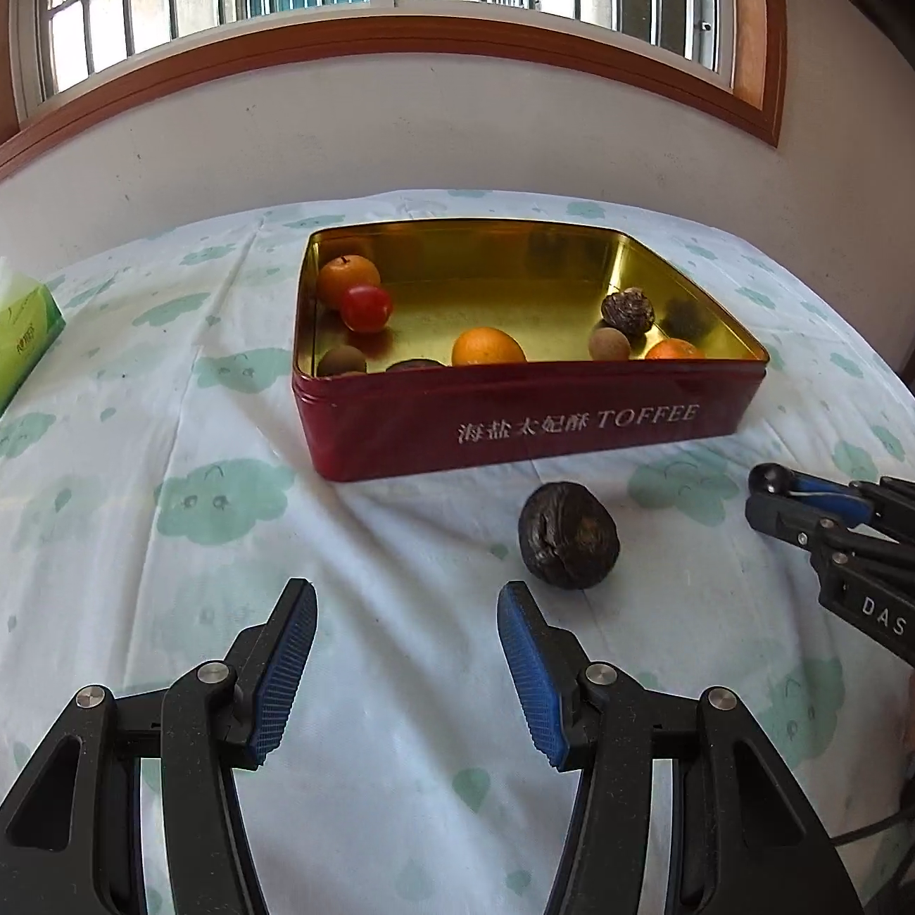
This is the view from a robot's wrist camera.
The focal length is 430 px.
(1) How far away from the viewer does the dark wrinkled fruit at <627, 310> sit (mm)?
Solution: roughly 238 mm
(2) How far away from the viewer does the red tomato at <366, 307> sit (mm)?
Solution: roughly 230 mm
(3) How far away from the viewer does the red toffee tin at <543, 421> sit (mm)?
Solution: roughly 166 mm
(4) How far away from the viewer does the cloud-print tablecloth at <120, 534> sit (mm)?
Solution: roughly 160 mm
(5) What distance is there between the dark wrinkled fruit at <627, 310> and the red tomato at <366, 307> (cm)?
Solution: roughly 16.5 cm
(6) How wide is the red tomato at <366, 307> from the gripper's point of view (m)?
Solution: roughly 0.029 m
